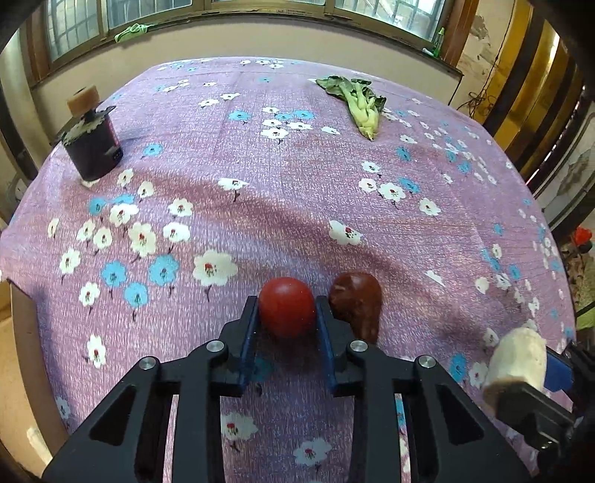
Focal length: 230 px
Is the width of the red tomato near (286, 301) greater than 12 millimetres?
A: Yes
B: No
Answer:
A: Yes
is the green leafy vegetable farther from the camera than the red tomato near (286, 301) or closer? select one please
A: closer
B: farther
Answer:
B: farther
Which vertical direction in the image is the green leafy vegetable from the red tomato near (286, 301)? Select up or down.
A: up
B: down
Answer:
A: up
